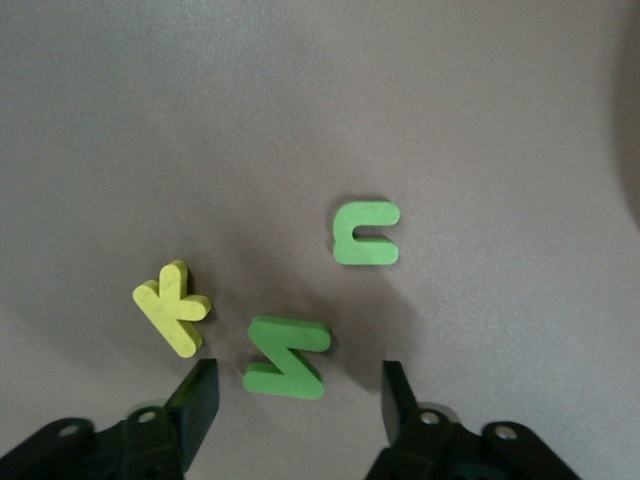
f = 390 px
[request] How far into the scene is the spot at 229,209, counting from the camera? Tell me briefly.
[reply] The depth at the spot at 229,209 is 148 millimetres.
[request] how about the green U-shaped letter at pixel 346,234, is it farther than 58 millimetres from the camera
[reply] yes
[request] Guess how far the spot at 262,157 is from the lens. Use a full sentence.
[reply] From where the picture was taken, the spot at 262,157 is about 144 millimetres away.
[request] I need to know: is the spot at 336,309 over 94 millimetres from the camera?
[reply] yes
